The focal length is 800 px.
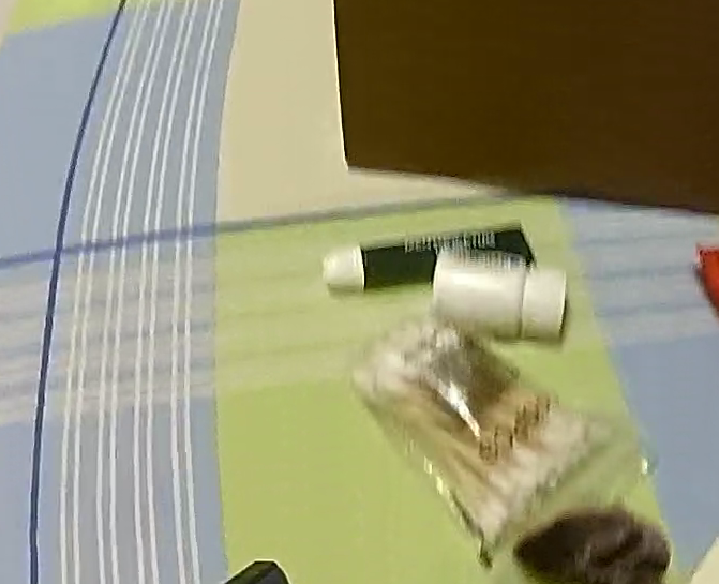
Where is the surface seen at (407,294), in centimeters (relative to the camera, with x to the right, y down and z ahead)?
(1.9, 0.1, 31.5)

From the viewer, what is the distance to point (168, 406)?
294mm

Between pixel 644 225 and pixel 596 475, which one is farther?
pixel 644 225

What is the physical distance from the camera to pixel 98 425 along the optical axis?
291 mm

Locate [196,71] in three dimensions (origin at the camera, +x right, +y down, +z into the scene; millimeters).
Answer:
(-87, -114, 400)

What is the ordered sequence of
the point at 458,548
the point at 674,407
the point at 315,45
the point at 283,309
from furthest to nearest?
the point at 315,45 > the point at 283,309 > the point at 674,407 > the point at 458,548

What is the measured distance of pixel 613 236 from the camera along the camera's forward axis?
32.6 cm

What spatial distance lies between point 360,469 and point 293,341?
59 mm

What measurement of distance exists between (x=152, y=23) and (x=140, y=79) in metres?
0.05

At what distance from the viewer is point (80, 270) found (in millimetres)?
333

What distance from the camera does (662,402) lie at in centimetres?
27.9

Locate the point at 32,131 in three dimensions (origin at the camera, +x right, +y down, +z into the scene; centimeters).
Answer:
(-17.1, -8.5, 38.5)

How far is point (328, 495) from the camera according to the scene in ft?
0.88

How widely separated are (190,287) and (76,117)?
13.3cm

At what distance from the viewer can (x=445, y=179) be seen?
1.138 feet

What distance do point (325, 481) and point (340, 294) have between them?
0.08m

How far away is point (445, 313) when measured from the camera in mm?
292

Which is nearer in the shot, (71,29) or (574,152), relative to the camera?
(574,152)

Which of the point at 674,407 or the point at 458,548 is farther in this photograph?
the point at 674,407

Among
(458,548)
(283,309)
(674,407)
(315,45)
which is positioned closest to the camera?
(458,548)

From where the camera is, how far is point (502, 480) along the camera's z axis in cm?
25.0

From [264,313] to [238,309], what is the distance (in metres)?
0.01

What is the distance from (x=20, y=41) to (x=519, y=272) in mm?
332
